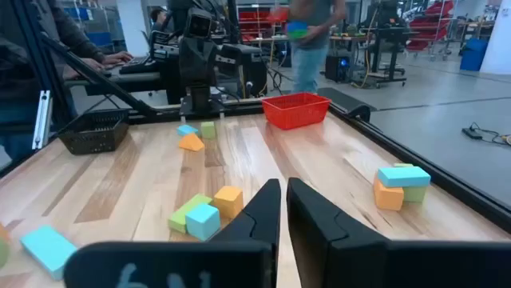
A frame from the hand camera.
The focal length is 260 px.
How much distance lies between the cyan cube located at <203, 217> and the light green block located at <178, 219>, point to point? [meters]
About 0.040 m.
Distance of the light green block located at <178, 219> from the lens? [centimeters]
About 32.8 cm.
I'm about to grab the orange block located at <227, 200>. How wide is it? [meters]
About 0.040 m.
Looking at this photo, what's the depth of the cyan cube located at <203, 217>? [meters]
About 0.311 m.
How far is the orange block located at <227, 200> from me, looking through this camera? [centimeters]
About 34.0 cm.
